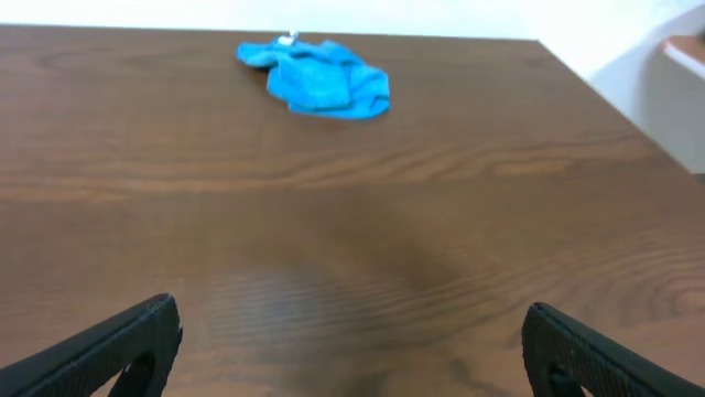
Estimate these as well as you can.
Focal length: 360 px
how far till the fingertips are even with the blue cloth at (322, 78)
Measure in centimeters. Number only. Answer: 37.0
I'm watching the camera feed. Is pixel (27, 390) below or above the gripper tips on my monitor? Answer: below
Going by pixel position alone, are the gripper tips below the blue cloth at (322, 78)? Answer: yes
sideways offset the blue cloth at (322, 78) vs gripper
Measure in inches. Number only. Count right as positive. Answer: -1.4
